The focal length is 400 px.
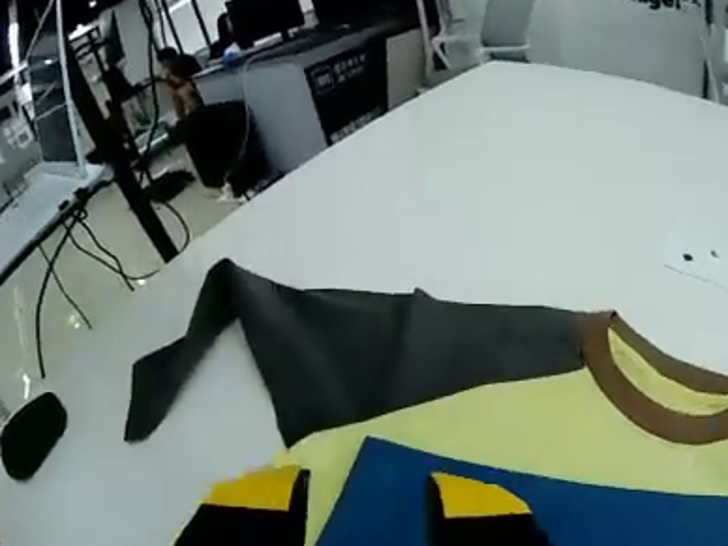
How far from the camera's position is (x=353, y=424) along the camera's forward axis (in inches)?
8.80

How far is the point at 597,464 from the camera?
0.543 ft

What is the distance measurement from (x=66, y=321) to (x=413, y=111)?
2249 mm

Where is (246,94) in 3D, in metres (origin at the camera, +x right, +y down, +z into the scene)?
(-0.667, -1.036, 2.045)

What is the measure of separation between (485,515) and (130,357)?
347mm

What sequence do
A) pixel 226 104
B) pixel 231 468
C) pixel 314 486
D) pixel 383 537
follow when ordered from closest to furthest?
pixel 383 537 < pixel 314 486 < pixel 231 468 < pixel 226 104

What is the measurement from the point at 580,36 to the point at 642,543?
99.31 inches

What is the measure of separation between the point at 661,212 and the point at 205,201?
245.5cm

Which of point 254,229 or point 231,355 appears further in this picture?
point 254,229

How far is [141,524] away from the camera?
193 millimetres

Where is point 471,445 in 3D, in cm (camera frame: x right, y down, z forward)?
(6.0, 9.4, 19.6)

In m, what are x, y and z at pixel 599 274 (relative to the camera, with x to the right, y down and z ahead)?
(0.184, -0.001, 0.270)

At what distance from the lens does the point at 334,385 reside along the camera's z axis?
0.25 meters

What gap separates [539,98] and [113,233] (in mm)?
2993

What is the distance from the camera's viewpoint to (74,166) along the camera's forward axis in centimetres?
37.2

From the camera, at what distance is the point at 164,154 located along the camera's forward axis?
11.650ft

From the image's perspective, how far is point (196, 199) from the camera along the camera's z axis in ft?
7.99

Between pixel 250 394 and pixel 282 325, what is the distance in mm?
55

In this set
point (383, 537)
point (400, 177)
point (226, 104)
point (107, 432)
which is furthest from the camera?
point (226, 104)

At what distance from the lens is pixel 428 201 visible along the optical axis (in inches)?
15.58

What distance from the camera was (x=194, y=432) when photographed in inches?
9.65

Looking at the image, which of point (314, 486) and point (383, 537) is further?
point (314, 486)

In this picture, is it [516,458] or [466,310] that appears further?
[466,310]
